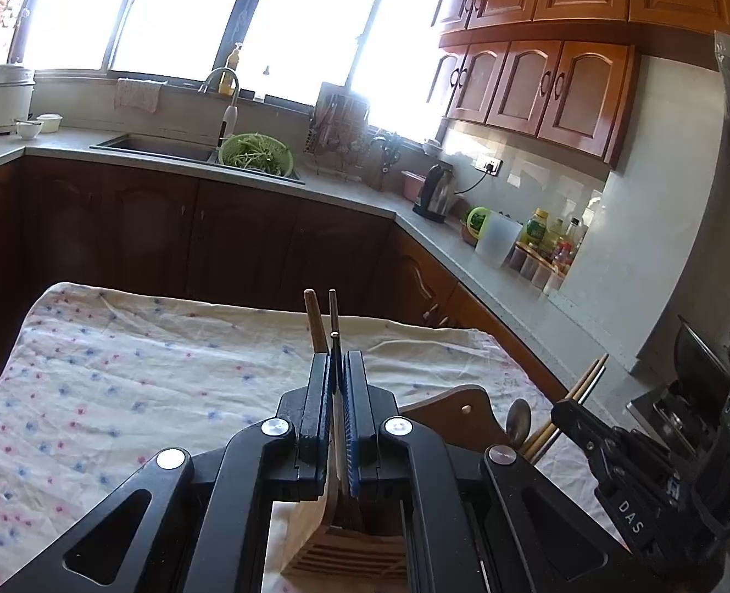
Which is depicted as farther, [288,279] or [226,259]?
[288,279]

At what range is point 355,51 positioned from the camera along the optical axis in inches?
58.39

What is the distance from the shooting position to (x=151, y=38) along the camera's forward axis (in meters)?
1.084

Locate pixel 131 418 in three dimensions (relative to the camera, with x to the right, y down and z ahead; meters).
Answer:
(-0.220, 0.123, 0.255)

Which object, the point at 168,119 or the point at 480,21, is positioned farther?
the point at 168,119

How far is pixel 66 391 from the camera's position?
0.234 metres

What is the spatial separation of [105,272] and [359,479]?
130.8 cm

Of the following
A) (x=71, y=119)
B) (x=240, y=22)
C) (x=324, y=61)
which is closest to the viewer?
(x=71, y=119)

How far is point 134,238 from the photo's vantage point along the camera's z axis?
95.4 centimetres

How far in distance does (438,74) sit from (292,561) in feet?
6.344

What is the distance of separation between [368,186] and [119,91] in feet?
4.265

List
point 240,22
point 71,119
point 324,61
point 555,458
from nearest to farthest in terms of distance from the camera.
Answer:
point 555,458 → point 71,119 → point 240,22 → point 324,61

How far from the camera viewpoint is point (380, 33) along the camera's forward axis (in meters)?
1.471

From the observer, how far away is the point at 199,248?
1.065m

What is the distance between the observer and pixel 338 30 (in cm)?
139.6

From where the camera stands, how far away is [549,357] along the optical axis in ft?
2.015

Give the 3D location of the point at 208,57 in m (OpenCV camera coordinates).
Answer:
(-0.764, -1.204, 1.259)

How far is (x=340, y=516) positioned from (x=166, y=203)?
1092mm

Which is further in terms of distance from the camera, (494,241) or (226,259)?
(226,259)

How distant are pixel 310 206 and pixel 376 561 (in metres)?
1.089

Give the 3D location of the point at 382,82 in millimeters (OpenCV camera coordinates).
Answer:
(121, -1191, 1625)

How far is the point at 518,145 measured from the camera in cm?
132.1

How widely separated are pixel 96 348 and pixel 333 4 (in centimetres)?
191.4
